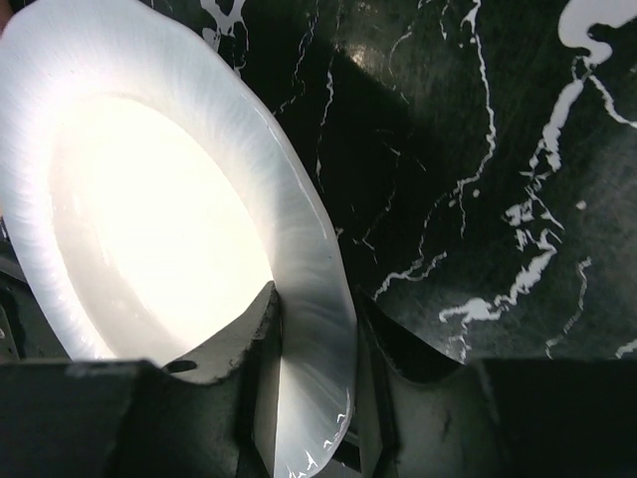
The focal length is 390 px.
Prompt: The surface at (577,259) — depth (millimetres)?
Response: approx. 129 mm

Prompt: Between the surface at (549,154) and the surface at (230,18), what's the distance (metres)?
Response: approx. 0.125 m

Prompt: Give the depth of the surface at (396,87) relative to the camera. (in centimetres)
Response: approx. 13.3 cm

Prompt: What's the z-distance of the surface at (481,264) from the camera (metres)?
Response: approx. 0.143 m

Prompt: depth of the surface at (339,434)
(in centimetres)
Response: approx. 13.7 cm

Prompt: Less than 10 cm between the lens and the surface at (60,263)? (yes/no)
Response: no

